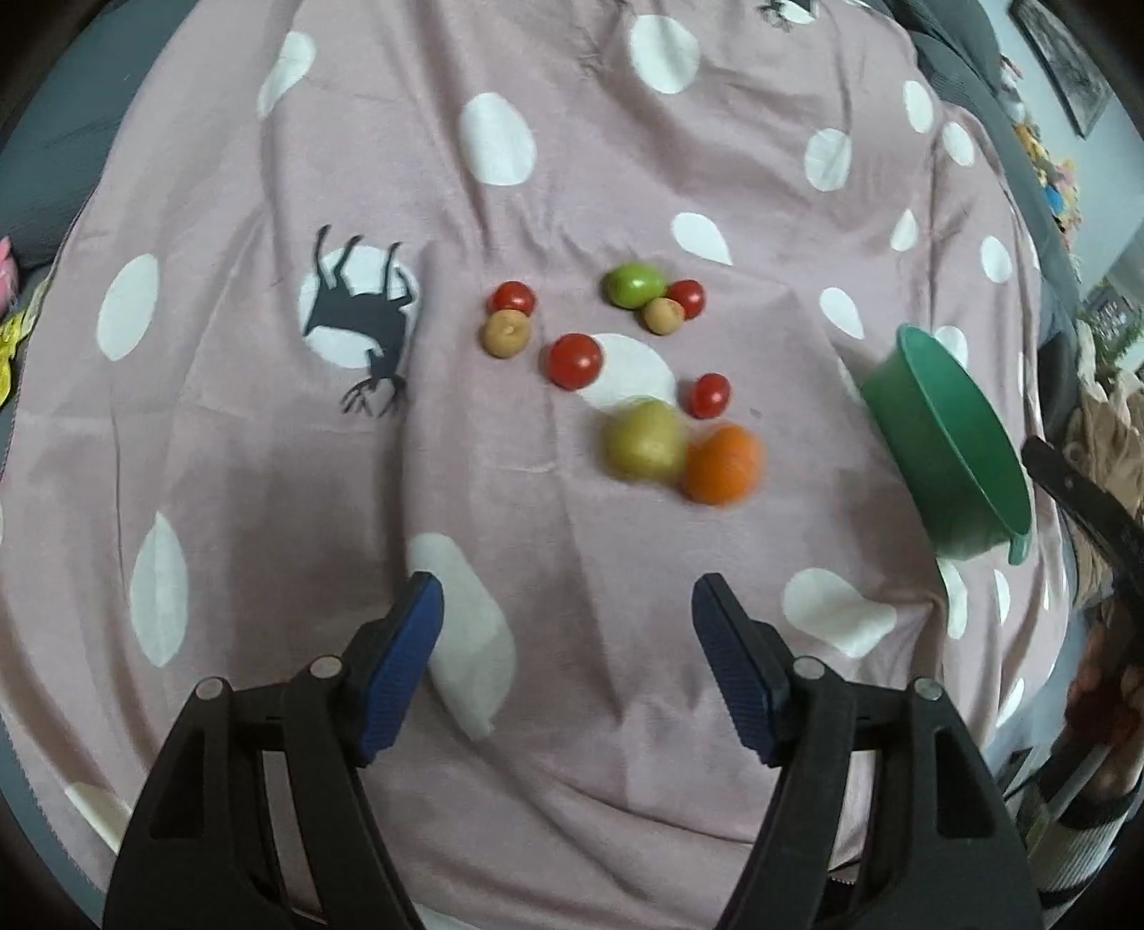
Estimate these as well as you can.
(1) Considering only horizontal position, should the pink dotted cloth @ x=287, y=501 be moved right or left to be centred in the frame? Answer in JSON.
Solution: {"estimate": "right"}
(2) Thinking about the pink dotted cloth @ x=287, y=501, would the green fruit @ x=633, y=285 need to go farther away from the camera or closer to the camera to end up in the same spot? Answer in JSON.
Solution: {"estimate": "closer"}
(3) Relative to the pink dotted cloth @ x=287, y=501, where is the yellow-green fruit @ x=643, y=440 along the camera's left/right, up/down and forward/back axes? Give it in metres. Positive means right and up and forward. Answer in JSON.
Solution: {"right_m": 0.154, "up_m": 0.027, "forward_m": 0.045}
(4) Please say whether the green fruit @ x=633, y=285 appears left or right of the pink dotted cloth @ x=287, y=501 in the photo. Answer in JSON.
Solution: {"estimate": "right"}
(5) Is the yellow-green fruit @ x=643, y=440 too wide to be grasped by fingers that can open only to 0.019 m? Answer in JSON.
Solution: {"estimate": true}
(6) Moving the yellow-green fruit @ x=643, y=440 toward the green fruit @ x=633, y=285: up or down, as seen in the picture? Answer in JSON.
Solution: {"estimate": "up"}
